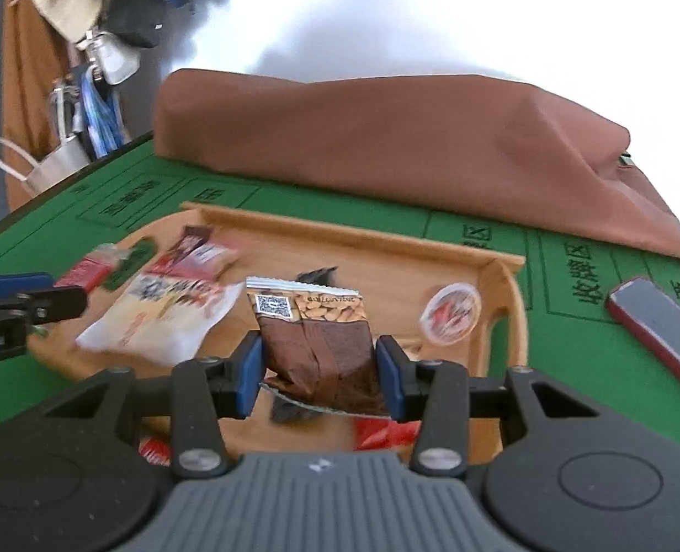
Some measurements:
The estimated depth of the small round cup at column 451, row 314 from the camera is 0.298 m.
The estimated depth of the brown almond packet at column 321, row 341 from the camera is 0.139 m.
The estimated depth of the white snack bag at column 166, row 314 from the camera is 0.291 m.
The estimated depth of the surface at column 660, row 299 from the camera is 0.327 m.
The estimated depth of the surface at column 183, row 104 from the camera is 0.574 m.
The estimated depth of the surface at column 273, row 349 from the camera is 0.139 m.
